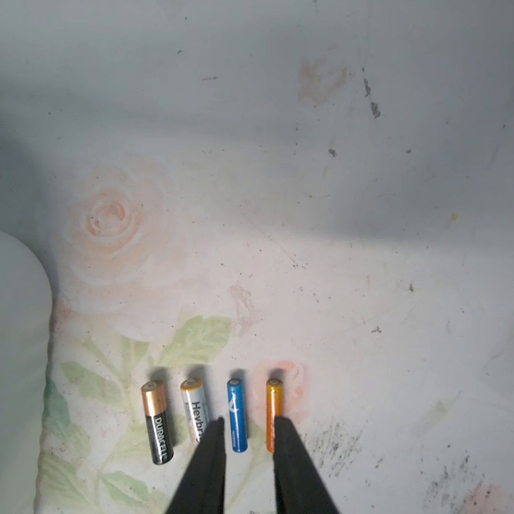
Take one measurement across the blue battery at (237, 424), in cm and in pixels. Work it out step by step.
Physical span ≈ 4.6 cm
Endpoints: (234, 378), (240, 452)
Span in the image = √((240 - 234)² + (452 - 378)²) = 74 px
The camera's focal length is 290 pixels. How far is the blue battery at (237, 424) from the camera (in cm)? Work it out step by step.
Depth = focal length · physical span / span in the image = 290 · 4.6 / 74 = 18.0 cm
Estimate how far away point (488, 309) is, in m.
0.18
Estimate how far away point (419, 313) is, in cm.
18.1
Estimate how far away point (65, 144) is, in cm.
18.3
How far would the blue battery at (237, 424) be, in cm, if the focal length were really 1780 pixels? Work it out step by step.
Depth = focal length · physical span / span in the image = 1780 · 4.6 / 74 = 110.6 cm
